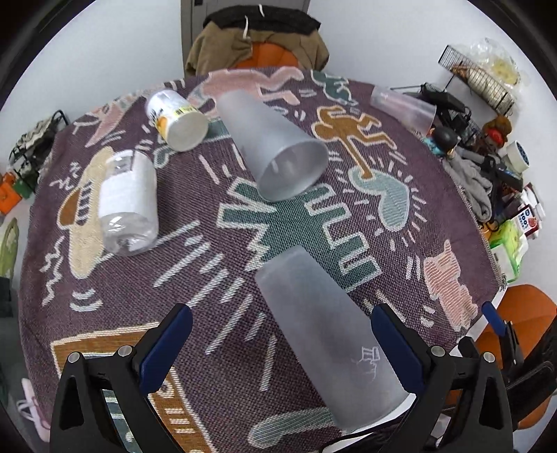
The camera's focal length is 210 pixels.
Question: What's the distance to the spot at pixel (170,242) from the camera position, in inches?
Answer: 8.2 inches

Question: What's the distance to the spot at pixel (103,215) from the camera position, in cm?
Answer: 14.8 centimetres

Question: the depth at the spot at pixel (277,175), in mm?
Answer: 206 millimetres

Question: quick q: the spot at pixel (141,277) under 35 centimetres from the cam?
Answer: Yes

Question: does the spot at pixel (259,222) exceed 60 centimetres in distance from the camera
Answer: No

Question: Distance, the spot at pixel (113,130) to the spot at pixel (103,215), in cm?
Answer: 26.0 centimetres

